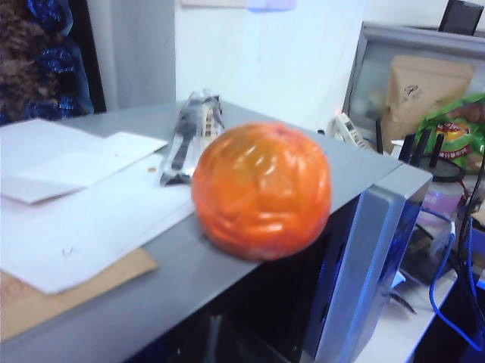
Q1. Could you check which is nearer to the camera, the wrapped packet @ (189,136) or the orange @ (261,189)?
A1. That would be the orange.

